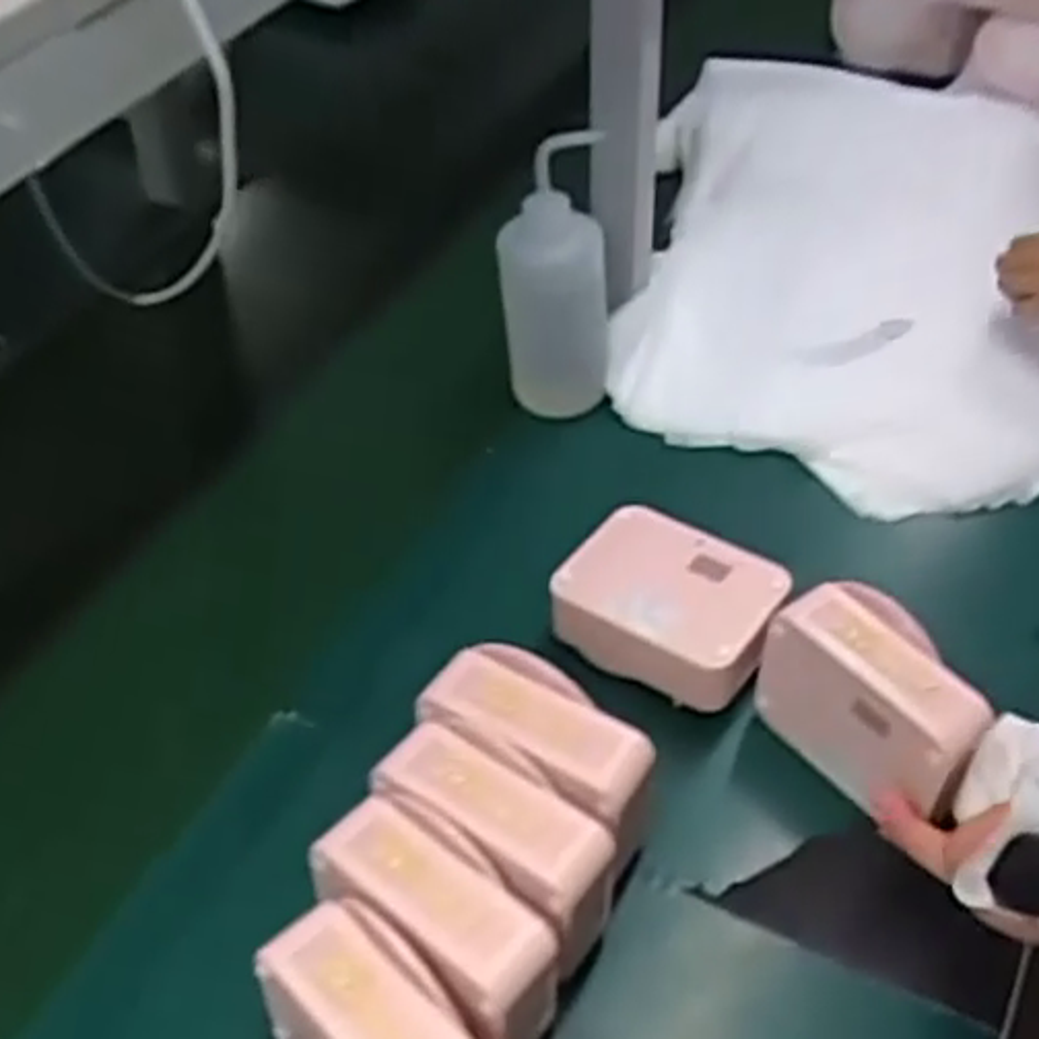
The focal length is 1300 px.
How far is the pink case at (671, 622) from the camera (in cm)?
81.7
